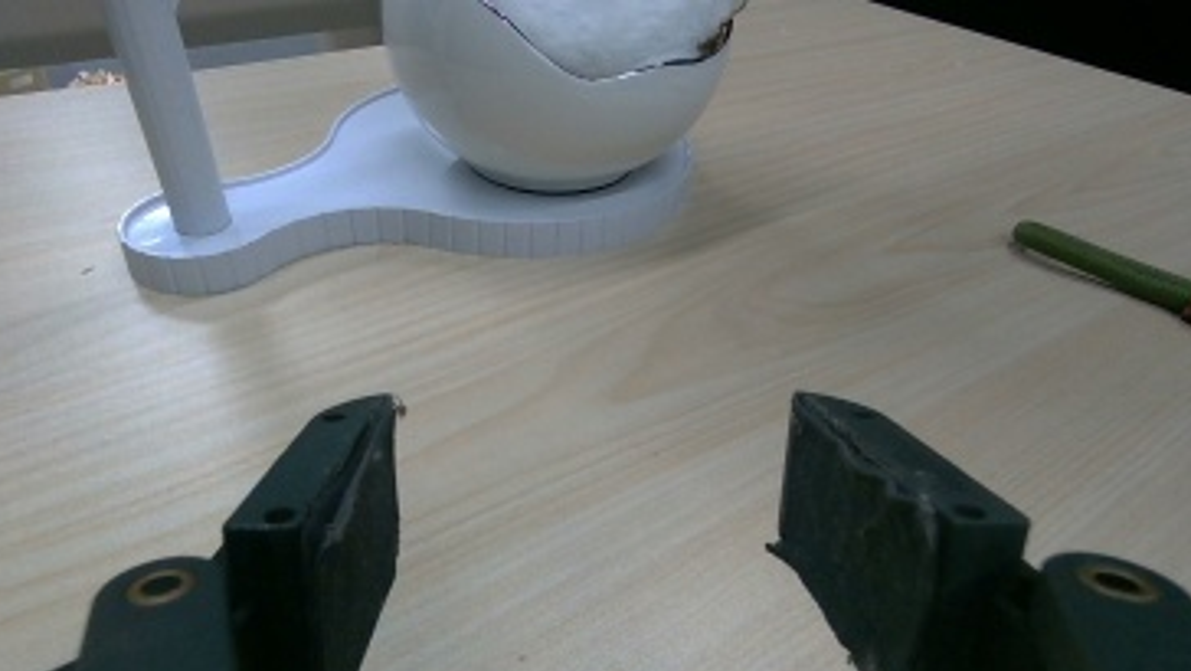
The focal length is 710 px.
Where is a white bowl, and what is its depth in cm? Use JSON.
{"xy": [554, 129], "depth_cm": 24.8}
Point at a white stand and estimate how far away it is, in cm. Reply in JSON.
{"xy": [381, 188], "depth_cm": 28.8}
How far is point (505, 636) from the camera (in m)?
0.161
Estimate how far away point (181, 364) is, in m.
0.224
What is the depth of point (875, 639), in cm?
7.9
